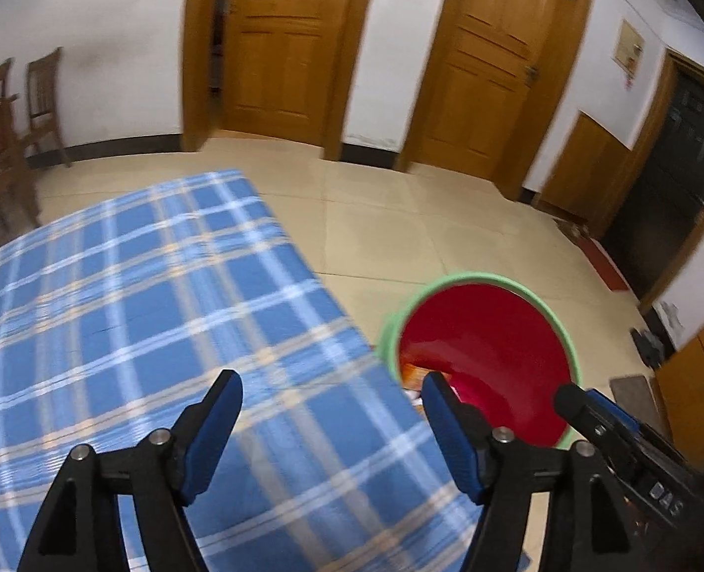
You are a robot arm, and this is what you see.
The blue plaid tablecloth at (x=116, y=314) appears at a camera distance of 19.9 cm.
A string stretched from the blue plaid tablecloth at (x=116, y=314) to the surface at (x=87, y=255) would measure 10.6 cm.
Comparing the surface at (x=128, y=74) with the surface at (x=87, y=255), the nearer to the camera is the surface at (x=87, y=255).
